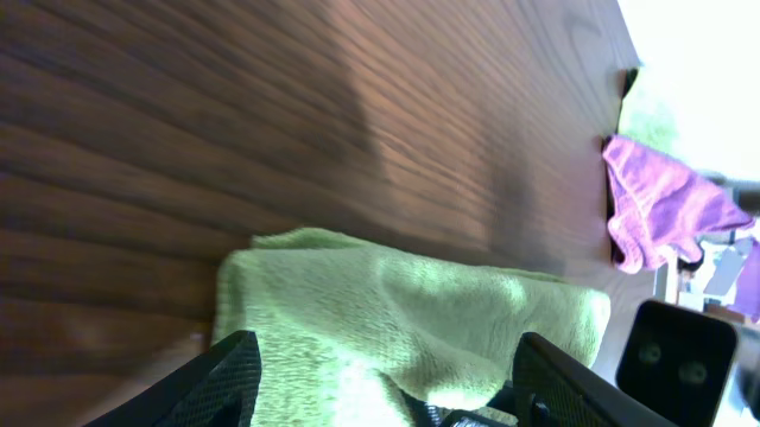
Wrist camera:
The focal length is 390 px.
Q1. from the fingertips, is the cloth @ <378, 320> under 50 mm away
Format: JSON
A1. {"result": true}

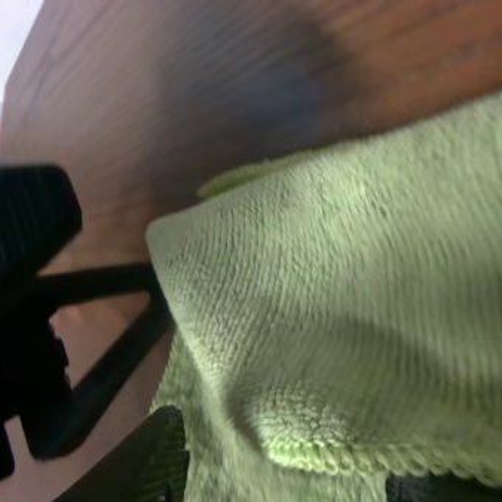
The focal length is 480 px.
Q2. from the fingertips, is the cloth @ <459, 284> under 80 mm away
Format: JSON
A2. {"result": true}

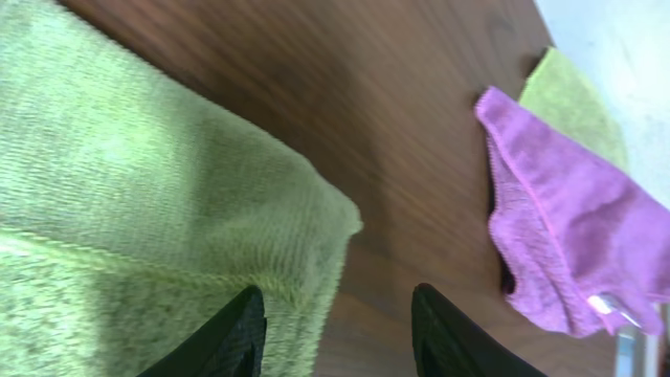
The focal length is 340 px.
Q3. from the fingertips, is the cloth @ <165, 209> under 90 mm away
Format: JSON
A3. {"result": true}

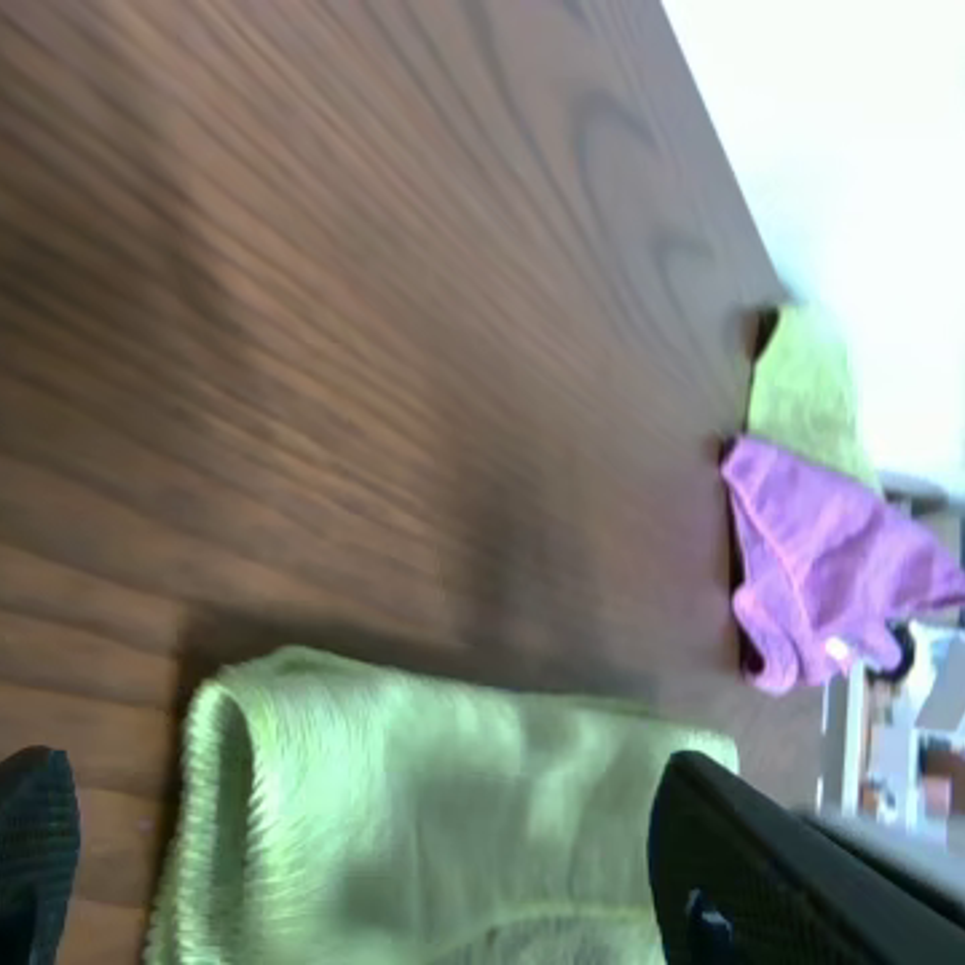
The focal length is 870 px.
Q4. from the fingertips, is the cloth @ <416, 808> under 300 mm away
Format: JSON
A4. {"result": true}

